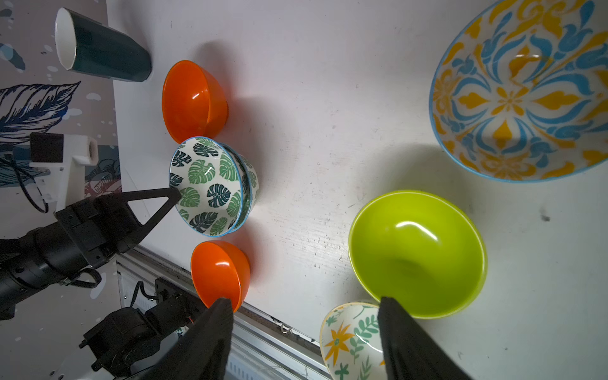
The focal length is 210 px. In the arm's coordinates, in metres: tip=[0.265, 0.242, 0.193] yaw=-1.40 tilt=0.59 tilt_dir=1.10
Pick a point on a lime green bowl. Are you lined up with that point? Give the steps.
Lime green bowl: pixel (416, 250)
Going straight down, the gripper lands at: (370, 224)
Gap right in the picture ≈ 0.044 m
Gap up in the picture ≈ -0.027 m
Picture right, in the arm's axes = (cos(yaw), sin(yaw)) = (cos(-1.40), sin(-1.40)) = (0.170, -0.985)
Picture up, in the arm's axes = (-sin(yaw), cos(yaw)) = (0.985, 0.170)
Move = gap right × picture right + gap up × picture up = 0.044 × (0.170, -0.985) + (-0.027) × (0.985, 0.170) = (-0.019, -0.048) m
New position = tip + move = (0.265, 0.242) + (-0.019, -0.048) = (0.246, 0.194) m
Length of the move = √((-0.019)² + (-0.048)²) = 0.052 m
Lined up (within 0.02 m)? 0.052 ≥ 0.02, so no
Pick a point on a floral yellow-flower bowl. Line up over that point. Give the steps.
Floral yellow-flower bowl: pixel (518, 102)
Going straight down, the gripper lands at: (370, 224)
Gap right in the picture ≈ 0.112 m
Gap up in the picture ≈ 0.109 m
Picture right, in the arm's axes = (cos(yaw), sin(yaw)) = (cos(-1.40), sin(-1.40)) = (0.170, -0.985)
Picture up, in the arm's axes = (-sin(yaw), cos(yaw)) = (0.985, 0.170)
Move = gap right × picture right + gap up × picture up = 0.112 × (0.170, -0.985) + 0.109 × (0.985, 0.170) = (0.126, -0.092) m
New position = tip + move = (0.265, 0.242) + (0.126, -0.092) = (0.391, 0.150) m
Length of the move = √(0.126² + (-0.092)²) = 0.156 m
Lined up already (within 0.02 m)? 0.156 ≥ 0.02, so no
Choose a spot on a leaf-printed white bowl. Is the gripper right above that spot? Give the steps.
Leaf-printed white bowl: pixel (203, 169)
Going straight down, the gripper lands at: (370, 224)
Gap right in the picture ≈ -0.224 m
Gap up in the picture ≈ 0.048 m
Picture right, in the arm's axes = (cos(yaw), sin(yaw)) = (cos(-1.40), sin(-1.40)) = (0.170, -0.985)
Picture up, in the arm's axes = (-sin(yaw), cos(yaw)) = (0.985, 0.170)
Move = gap right × picture right + gap up × picture up = -0.224 × (0.170, -0.985) + 0.048 × (0.985, 0.170) = (0.009, 0.229) m
New position = tip + move = (0.265, 0.242) + (0.009, 0.229) = (0.274, 0.471) m
Length of the move = √(0.009² + 0.229²) = 0.229 m
Lined up (within 0.02 m)? 0.229 ≥ 0.02, so no
